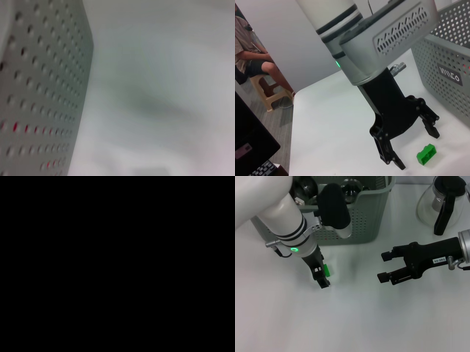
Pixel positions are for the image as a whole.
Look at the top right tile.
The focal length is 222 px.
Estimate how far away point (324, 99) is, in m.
0.634
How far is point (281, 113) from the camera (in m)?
2.205
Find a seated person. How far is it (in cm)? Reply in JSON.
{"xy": [253, 55], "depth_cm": 215.3}
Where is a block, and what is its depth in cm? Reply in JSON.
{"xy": [426, 154], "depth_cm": 34.1}
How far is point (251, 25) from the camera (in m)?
0.744
